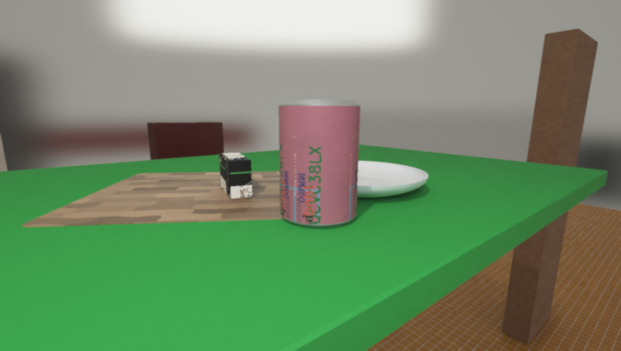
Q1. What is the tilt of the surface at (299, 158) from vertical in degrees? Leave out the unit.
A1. 0

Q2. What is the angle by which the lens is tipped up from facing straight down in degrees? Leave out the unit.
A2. 79

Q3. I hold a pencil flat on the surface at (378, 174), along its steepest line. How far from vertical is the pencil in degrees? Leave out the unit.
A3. 69

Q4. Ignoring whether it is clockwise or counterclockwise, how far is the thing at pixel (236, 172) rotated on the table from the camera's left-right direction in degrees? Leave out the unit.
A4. 67

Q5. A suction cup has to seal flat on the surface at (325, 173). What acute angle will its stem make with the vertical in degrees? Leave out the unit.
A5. 90

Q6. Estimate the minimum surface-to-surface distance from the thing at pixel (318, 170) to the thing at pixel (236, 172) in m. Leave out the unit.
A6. 0.066

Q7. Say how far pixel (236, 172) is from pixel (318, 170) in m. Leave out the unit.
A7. 0.136

